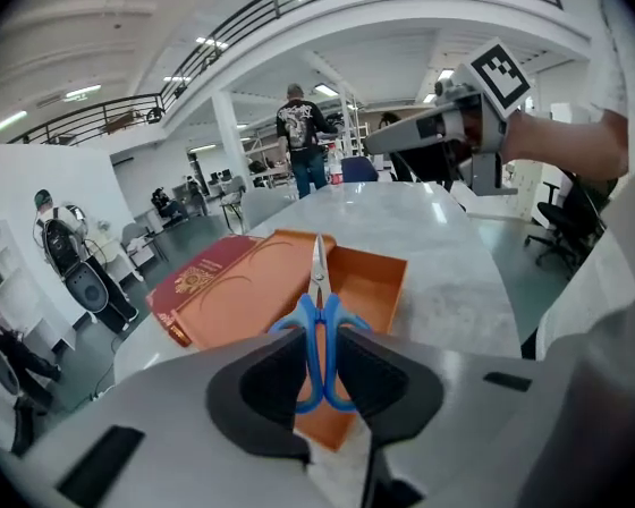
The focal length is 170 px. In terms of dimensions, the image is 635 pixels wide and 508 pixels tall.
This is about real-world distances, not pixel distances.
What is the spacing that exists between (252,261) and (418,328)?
278 millimetres

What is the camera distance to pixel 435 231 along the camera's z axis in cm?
37.7

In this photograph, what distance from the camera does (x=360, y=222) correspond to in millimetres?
488

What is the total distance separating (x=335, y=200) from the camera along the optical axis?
2.301ft

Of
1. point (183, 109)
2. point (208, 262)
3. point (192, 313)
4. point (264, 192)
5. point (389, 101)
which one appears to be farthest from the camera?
point (389, 101)

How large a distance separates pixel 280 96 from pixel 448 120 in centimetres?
546.2

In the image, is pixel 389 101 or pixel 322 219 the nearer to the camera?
pixel 322 219

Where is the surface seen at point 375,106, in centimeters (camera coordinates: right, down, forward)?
(213.4, -541.7, 484.4)

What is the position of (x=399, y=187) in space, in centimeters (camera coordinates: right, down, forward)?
(38.1, -30.6, 71.3)

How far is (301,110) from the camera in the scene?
57.65 inches

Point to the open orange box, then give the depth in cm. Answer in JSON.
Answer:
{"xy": [357, 285], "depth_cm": 28.5}

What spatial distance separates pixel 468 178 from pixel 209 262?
484 mm

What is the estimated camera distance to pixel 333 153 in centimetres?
70.6

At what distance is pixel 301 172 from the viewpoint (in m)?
1.809

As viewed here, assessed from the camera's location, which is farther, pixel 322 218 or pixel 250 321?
pixel 322 218

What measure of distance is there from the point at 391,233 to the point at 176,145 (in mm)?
6537

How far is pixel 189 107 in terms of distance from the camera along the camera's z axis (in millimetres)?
2232

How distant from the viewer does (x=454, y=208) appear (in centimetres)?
46.5
